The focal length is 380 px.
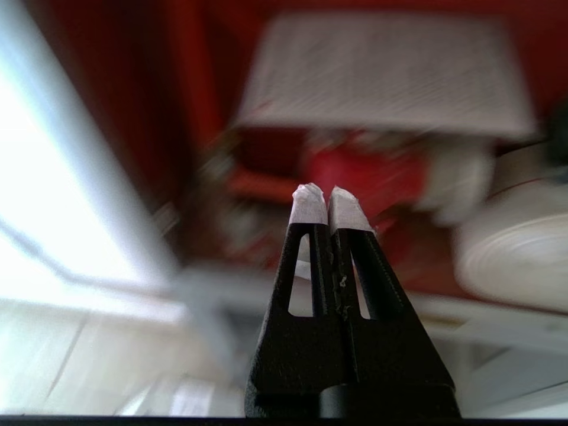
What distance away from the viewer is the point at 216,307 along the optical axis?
0.570 meters

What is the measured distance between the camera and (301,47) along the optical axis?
31.4cm

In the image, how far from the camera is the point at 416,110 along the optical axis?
0.267 meters

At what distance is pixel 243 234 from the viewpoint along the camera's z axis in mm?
528

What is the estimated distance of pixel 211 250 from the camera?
21.35 inches

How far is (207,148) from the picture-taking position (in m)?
0.407

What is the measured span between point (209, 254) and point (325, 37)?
0.332 metres

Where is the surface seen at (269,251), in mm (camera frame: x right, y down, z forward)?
(-20, 54, 537)

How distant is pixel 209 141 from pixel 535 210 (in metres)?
0.332

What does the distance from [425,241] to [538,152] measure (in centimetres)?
19.1

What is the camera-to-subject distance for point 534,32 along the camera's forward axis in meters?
0.329

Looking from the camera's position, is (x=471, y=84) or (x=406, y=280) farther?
(x=406, y=280)

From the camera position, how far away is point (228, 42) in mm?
384

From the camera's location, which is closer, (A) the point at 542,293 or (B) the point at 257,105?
(B) the point at 257,105

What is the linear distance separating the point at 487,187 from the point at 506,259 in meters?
0.082

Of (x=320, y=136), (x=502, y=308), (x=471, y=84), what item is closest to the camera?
(x=471, y=84)

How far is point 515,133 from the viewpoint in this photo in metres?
0.252

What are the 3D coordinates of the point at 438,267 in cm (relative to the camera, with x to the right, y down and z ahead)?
(21.2, 7.5, 51.7)

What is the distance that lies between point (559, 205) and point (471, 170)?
9.7 centimetres

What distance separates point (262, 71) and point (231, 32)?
0.338ft

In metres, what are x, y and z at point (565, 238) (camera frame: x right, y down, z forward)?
(0.274, 0.024, 0.359)

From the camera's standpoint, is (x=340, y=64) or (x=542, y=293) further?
(x=542, y=293)

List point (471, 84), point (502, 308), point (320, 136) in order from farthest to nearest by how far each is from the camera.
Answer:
point (502, 308)
point (320, 136)
point (471, 84)
